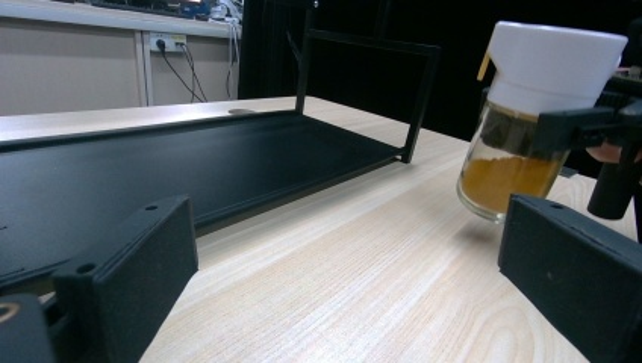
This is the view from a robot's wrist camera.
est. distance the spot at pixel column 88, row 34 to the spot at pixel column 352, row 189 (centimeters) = 152.3
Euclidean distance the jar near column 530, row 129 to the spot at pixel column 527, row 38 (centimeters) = 5.5
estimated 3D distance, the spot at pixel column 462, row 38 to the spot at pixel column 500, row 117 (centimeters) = 104.4
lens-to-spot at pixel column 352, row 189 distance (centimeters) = 34.0
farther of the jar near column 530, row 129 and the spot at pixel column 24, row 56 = spot at pixel column 24, row 56
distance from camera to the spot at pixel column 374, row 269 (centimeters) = 22.4
